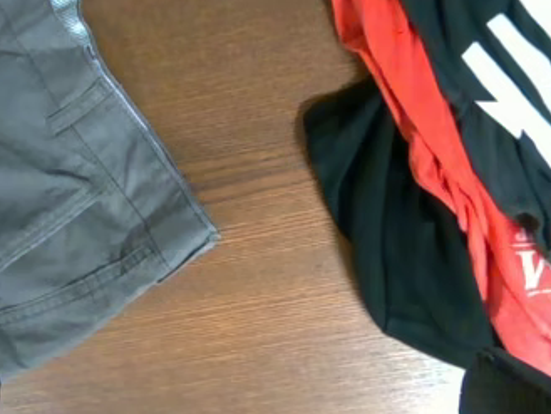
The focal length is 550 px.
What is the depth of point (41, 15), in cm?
35.3
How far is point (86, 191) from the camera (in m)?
0.349
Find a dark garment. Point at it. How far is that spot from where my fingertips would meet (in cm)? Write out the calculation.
Where the fingertips would meet: at (225, 374), depth ~ 9.5 cm
Dark garment: at (396, 223), depth ~ 32.9 cm
Forward = object depth - fingertip depth = 32.9 - 9.5 = 23.4 cm
Right of the fingertips ~ 10.3 cm
Down from the fingertips ~ -0.5 cm
Distance = sqrt(forward**2 + right**2 + down**2) = sqrt(23.4**2 + 10.3**2 + (-0.5)**2) = 25.6 cm
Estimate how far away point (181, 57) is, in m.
0.350
